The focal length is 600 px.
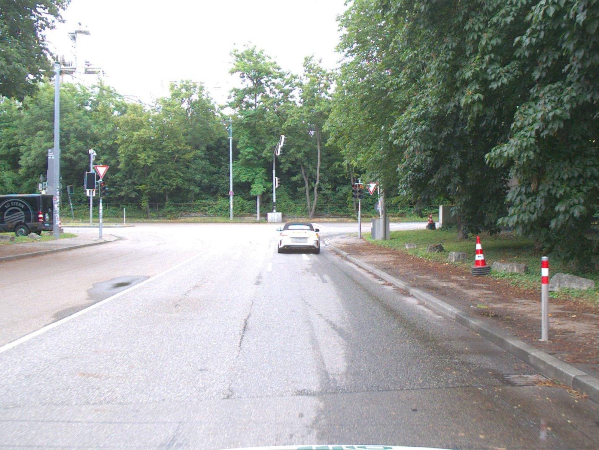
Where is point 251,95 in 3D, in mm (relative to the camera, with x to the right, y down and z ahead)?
(-4861, -12530, 61371)

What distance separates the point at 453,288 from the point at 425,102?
644 cm

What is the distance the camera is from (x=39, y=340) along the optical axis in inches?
303

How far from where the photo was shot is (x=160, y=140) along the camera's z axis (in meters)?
62.2

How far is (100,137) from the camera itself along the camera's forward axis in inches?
2418

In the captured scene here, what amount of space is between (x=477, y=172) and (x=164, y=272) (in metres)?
9.50

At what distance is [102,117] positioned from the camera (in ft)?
198

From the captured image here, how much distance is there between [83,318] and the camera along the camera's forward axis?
938 cm

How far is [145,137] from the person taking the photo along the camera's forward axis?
56742mm

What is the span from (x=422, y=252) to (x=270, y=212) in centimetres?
3925

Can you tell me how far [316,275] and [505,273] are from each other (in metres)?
5.04

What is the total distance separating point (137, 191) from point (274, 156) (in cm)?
1476

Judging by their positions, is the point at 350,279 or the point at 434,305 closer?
the point at 434,305

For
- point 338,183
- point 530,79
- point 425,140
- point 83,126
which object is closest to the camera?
point 530,79

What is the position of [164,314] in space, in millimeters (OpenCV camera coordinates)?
(-2184, 1383, 9840)

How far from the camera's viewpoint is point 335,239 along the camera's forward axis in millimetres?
37561

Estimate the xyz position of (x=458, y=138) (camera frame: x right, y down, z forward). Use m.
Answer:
(4.62, -2.40, 17.49)

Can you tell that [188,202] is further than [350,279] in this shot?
Yes

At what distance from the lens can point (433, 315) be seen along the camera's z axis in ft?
32.5

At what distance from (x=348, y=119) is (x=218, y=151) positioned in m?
42.5

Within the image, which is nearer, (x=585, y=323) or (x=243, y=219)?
(x=585, y=323)

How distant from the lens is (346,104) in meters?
28.0

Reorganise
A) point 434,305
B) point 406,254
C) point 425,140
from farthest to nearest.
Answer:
point 406,254 > point 425,140 > point 434,305
